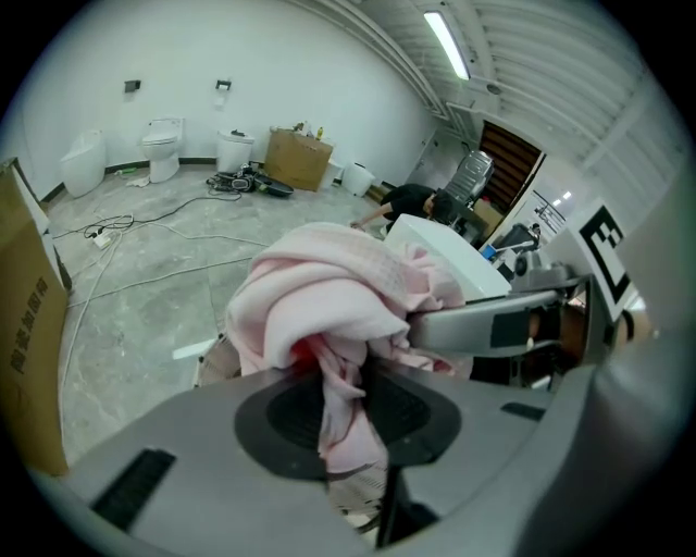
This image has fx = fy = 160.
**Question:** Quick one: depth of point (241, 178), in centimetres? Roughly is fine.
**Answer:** 121 cm

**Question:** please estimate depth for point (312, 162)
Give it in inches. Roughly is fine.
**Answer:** 67 in

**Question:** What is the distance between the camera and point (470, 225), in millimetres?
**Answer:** 2560 mm

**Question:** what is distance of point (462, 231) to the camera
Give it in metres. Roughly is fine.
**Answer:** 2.76 m

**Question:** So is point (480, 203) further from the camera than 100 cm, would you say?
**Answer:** yes

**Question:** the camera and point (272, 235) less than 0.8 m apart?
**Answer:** no

